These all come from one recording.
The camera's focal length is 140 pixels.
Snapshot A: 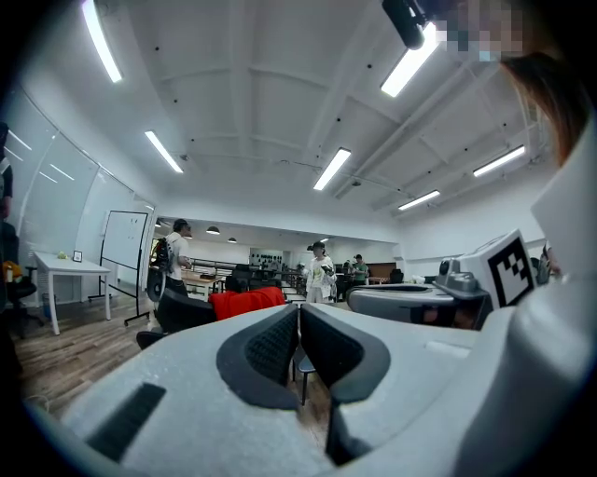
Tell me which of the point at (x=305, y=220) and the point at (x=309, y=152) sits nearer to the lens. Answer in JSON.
{"estimate": "point at (x=309, y=152)"}
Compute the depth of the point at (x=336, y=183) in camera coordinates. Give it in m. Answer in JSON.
{"estimate_m": 4.28}
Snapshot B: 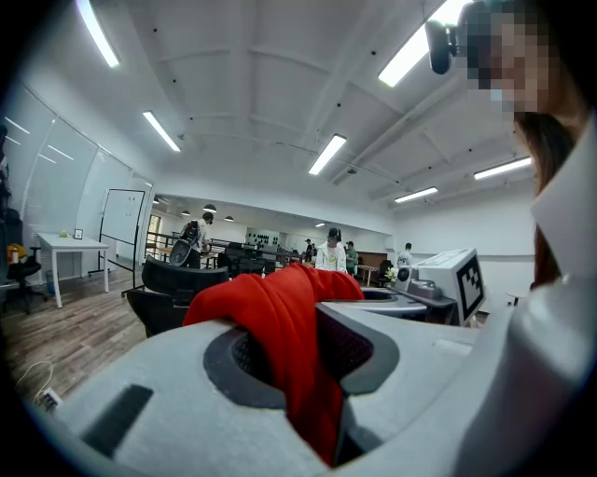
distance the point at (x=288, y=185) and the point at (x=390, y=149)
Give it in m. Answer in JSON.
{"estimate_m": 3.01}
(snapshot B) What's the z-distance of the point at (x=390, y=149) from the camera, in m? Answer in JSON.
{"estimate_m": 2.70}
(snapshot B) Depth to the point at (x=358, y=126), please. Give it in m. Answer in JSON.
{"estimate_m": 2.43}
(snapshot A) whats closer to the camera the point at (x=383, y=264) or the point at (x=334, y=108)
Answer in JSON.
{"estimate": "point at (x=334, y=108)"}
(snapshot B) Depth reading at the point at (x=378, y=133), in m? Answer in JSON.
{"estimate_m": 2.44}
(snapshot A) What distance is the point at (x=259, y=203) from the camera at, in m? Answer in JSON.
{"estimate_m": 4.11}
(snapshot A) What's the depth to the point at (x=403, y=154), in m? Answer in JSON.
{"estimate_m": 2.59}
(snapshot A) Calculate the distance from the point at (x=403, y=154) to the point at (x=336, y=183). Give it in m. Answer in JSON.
{"estimate_m": 2.12}
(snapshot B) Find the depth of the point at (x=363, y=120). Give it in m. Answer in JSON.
{"estimate_m": 2.23}
